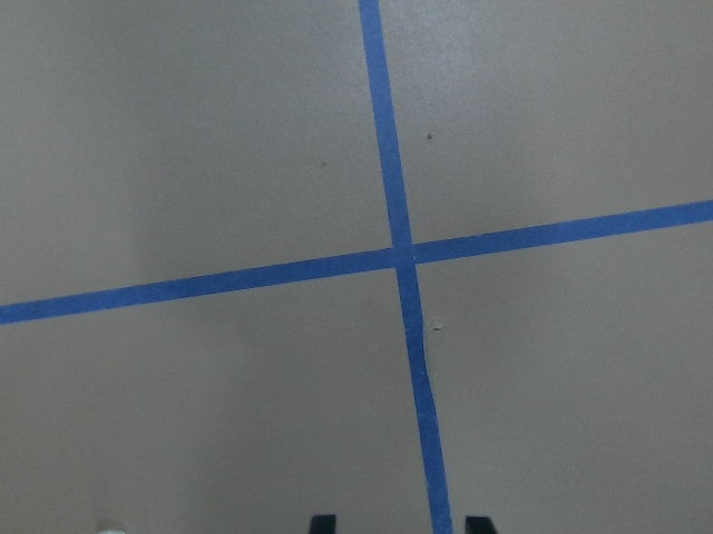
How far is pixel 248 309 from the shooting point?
0.863 ft

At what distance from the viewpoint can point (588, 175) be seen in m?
0.254

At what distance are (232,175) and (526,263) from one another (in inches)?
6.11

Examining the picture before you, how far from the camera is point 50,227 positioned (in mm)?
269

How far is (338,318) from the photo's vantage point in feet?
0.855

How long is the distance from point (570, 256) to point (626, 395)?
0.242 ft

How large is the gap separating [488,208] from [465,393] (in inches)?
3.67

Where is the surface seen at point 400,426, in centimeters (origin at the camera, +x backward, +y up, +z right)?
(-25.8, -8.1, 2.2)

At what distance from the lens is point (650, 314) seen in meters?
0.252

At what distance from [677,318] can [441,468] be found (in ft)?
0.453

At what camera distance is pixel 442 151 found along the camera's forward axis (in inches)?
10.17

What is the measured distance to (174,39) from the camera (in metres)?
0.266

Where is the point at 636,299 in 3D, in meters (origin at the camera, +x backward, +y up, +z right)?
(-0.253, -0.017, 0.138)

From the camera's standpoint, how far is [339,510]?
260 mm

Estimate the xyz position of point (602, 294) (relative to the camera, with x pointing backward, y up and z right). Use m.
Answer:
(-0.254, -0.014, 0.121)

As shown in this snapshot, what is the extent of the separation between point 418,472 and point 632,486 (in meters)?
0.105

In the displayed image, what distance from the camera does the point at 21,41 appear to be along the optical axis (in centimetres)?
27.1

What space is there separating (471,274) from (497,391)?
0.060m
